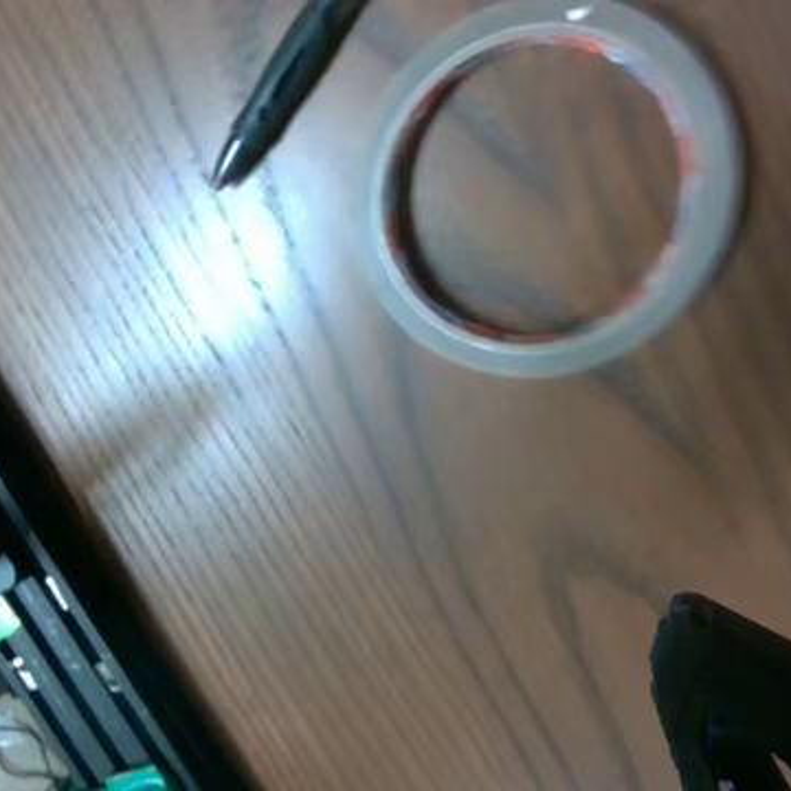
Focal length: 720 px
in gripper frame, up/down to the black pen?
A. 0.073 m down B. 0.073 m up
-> B
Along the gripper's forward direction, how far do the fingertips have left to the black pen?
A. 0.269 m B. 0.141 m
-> B
